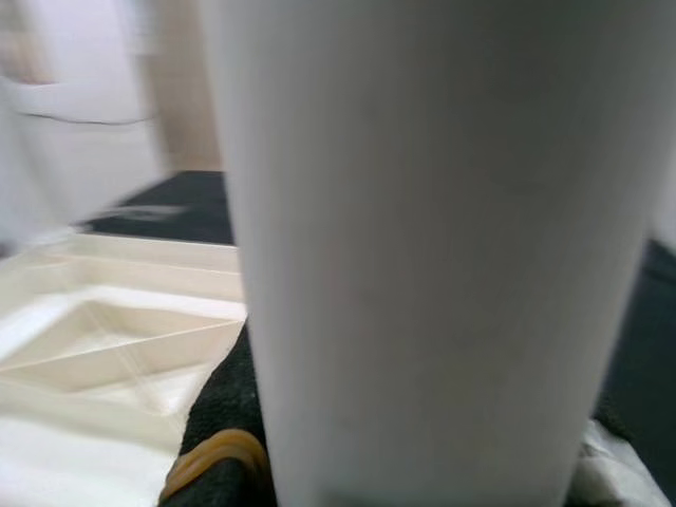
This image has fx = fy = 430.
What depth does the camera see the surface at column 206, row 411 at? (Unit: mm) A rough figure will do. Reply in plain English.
From the viewpoint of this photo, the surface at column 206, row 411 is 67mm away.
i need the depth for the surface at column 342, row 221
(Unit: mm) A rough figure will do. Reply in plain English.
The surface at column 342, row 221 sits 48mm from the camera.
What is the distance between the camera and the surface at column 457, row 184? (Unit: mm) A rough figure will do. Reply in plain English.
Judging by eye, the surface at column 457, row 184 is 44mm from the camera.
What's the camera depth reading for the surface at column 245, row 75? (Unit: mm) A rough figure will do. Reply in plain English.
The distance from the camera to the surface at column 245, row 75 is 47mm.
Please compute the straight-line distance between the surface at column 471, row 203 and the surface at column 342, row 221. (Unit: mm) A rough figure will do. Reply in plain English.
Straight-line distance, the surface at column 471, row 203 to the surface at column 342, row 221: 14mm.
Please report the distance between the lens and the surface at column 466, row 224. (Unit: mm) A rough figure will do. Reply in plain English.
The surface at column 466, row 224 is at a depth of 45mm.
